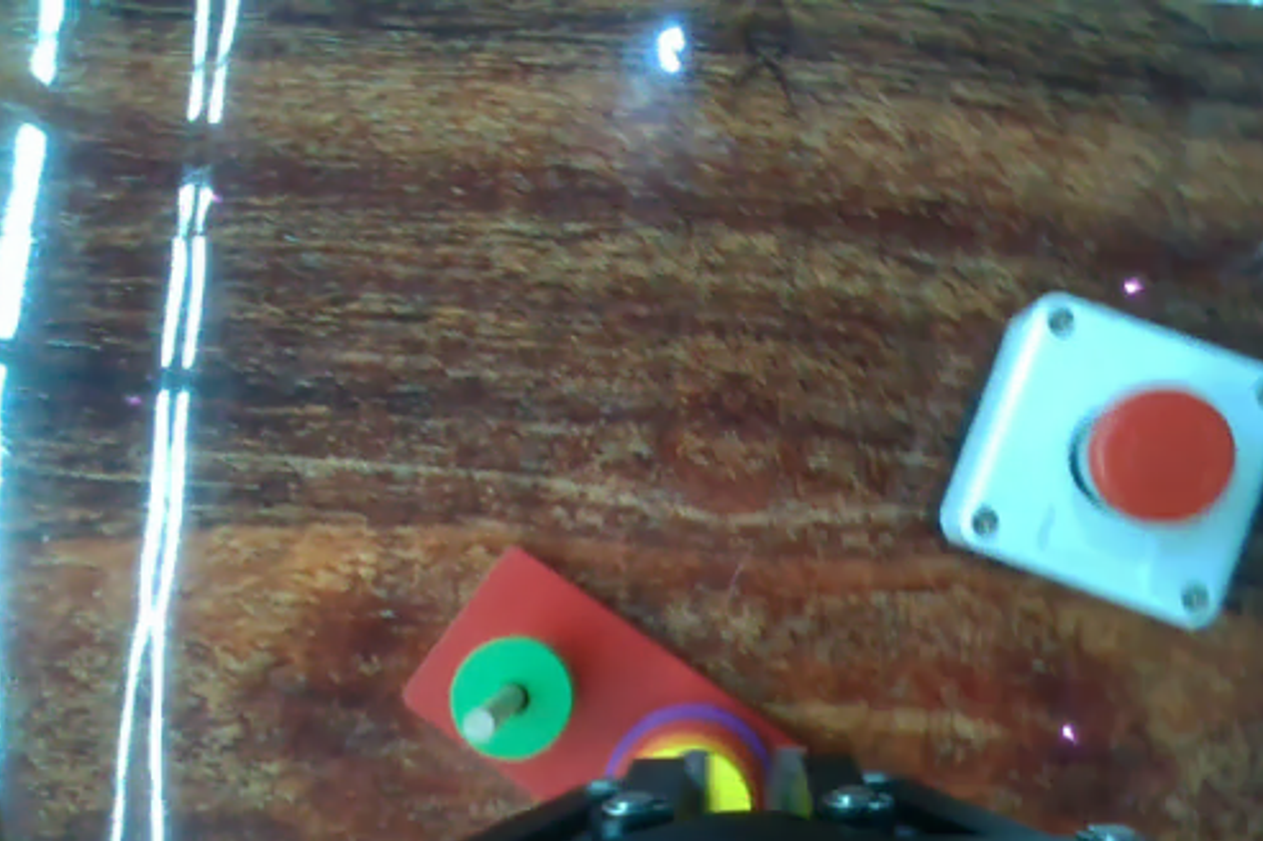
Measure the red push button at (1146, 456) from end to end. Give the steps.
True size ~ 3.3 cm
Edge pixels: (1087, 456), (1233, 456)
Size in the image = 1233 - 1087 = 146 px
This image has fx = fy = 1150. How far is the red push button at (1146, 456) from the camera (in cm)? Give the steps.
Distance from the camera = focal length * true size / size in the image = 1150 * 3.3 / 146 = 26.0 cm
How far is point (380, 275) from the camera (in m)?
0.37
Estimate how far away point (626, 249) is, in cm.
36.7
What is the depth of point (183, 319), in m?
0.37
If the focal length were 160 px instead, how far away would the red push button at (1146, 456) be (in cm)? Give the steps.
Distance from the camera = focal length * true size / size in the image = 160 * 3.3 / 146 = 3.6 cm
